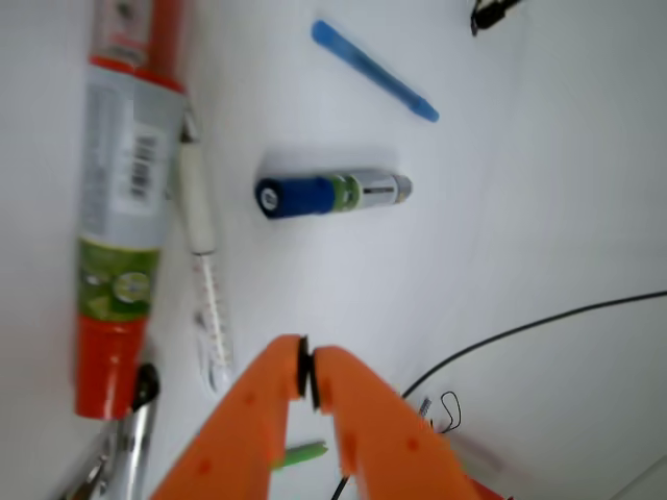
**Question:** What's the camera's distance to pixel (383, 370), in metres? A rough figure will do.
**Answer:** 0.40 metres.

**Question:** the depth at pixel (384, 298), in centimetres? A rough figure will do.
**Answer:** 33 centimetres.

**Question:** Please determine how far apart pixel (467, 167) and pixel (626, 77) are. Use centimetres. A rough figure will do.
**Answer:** 32 centimetres.

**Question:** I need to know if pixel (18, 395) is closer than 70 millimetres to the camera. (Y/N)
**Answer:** N.

